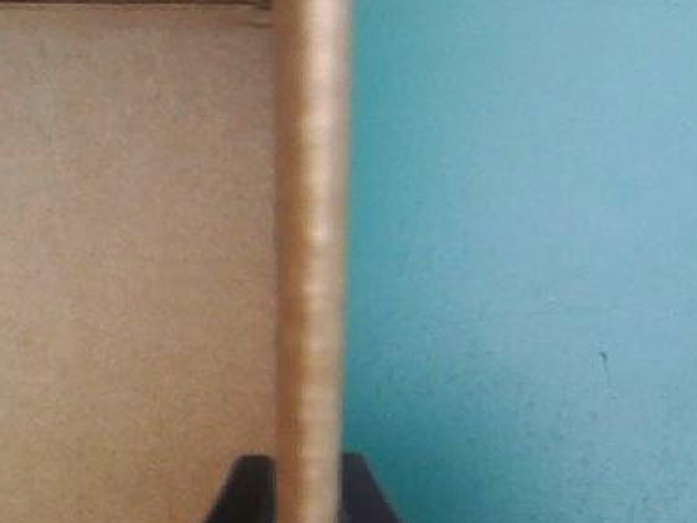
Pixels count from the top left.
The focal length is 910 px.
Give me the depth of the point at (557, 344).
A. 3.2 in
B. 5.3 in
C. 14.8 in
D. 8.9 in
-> C. 14.8 in
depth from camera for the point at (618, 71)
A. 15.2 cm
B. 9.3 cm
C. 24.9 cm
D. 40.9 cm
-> D. 40.9 cm
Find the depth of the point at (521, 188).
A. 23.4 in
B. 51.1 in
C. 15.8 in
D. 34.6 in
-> C. 15.8 in
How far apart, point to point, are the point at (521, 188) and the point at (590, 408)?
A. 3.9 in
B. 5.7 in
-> A. 3.9 in
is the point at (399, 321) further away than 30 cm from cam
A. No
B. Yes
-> B. Yes
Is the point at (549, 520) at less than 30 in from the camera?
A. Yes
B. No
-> A. Yes
